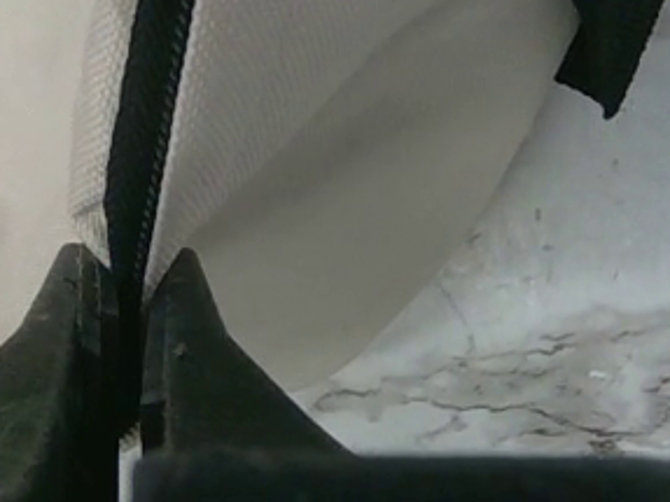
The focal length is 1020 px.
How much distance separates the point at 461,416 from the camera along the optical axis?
0.265 meters

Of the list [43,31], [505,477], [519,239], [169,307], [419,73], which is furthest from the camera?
[519,239]

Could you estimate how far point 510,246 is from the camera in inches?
9.60

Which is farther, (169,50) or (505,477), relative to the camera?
(169,50)

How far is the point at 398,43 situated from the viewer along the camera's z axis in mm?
170

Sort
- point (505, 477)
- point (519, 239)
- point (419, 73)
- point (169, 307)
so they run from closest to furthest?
point (505, 477) < point (169, 307) < point (419, 73) < point (519, 239)

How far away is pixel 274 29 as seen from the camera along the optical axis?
0.422ft

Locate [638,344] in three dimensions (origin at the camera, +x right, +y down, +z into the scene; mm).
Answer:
(66, 20, 241)

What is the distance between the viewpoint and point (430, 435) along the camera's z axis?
10.61 inches

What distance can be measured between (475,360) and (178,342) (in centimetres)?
16.3

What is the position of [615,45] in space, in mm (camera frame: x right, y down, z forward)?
(54, -41, 206)

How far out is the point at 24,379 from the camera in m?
0.092

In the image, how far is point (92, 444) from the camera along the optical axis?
0.254 feet

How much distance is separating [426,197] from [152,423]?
140mm

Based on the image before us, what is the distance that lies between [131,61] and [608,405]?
0.545ft

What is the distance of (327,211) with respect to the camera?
0.194 m

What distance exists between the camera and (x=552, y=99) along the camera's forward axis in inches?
9.02

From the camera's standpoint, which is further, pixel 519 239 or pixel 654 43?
pixel 519 239

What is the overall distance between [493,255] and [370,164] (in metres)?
0.062

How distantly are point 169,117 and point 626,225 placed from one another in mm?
139

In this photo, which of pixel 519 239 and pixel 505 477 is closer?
pixel 505 477

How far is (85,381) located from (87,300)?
0.026 meters

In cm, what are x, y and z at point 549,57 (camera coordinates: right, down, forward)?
(4.4, -4.0, 21.5)
